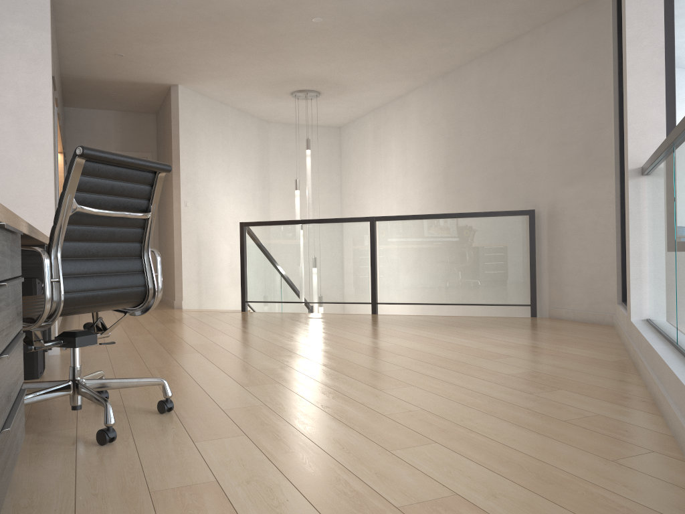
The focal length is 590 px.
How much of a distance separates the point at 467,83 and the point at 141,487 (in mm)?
5863

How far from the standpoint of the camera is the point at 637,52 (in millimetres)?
3467

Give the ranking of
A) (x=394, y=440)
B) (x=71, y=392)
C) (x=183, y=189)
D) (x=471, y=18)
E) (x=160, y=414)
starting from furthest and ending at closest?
(x=183, y=189), (x=471, y=18), (x=160, y=414), (x=71, y=392), (x=394, y=440)

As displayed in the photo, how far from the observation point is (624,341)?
3786 mm

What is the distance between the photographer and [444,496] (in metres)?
1.51

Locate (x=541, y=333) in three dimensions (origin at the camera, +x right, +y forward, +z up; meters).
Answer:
(1.49, 4.44, -0.57)

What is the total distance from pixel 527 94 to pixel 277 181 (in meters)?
4.59

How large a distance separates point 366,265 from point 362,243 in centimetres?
23

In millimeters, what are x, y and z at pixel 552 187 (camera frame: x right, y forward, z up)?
(1910, 5403, 637)

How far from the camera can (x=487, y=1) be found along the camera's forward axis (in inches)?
194

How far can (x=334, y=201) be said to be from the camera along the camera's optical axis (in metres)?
9.69

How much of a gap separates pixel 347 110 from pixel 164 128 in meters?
2.58

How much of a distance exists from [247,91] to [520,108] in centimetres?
346

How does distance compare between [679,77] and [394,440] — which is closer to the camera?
[394,440]

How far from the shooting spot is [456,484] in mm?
1591

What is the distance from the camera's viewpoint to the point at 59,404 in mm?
2551

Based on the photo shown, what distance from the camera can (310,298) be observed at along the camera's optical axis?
20.8 ft

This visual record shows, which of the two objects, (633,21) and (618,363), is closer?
(618,363)

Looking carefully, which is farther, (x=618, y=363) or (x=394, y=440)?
(x=618, y=363)

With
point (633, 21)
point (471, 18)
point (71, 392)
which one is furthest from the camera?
point (471, 18)

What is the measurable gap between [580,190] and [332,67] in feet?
9.97

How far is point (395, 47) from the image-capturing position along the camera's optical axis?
599 centimetres

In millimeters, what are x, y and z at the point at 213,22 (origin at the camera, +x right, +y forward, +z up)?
(-1142, 5263, 2080)
